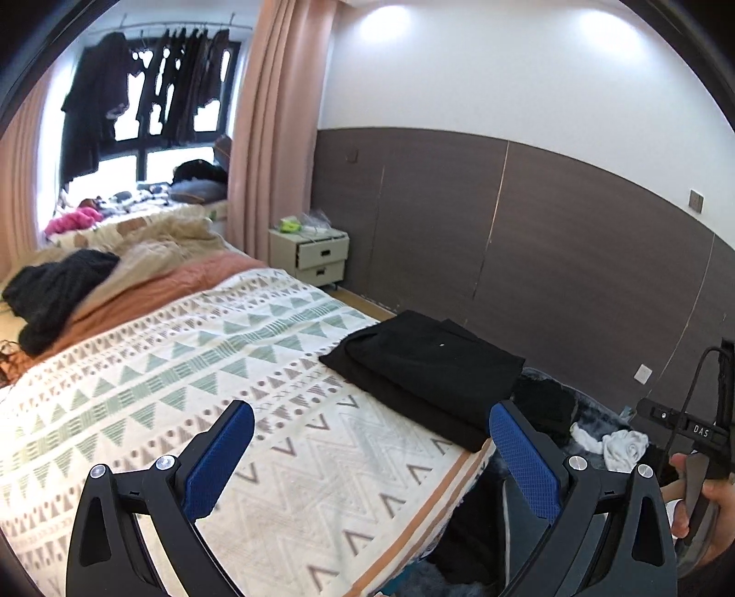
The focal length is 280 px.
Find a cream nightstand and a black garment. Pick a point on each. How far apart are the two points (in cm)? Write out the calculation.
Cream nightstand: pixel (315, 257), depth ≈ 161.9 cm
Black garment: pixel (430, 369), depth ≈ 51.1 cm
Difference in the image plane ≈ 62.9 cm
Depth difference = 161.9 - 51.1 = 110.8 cm
Straight-line distance = sqrt(difference in the image plane^2 + depth difference^2) = sqrt(62.9^2 + 110.8^2) = 127.4 cm
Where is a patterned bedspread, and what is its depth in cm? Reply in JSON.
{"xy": [340, 492], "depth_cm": 36.6}
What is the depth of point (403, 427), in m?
0.498
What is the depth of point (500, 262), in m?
1.252
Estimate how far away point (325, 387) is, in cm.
55.6
